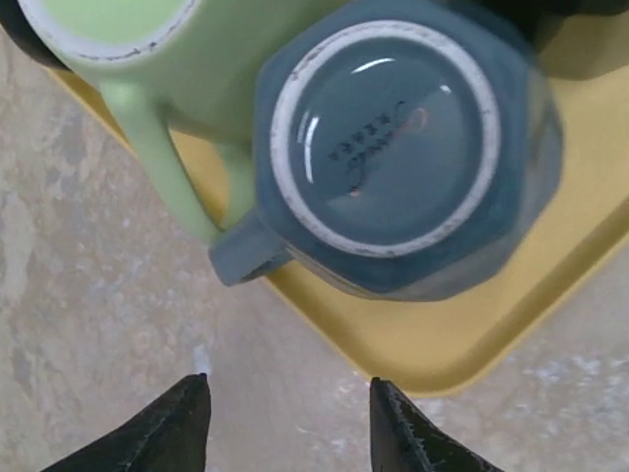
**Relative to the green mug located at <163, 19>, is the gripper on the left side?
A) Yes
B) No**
B

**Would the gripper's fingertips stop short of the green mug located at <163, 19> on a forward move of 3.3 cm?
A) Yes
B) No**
A

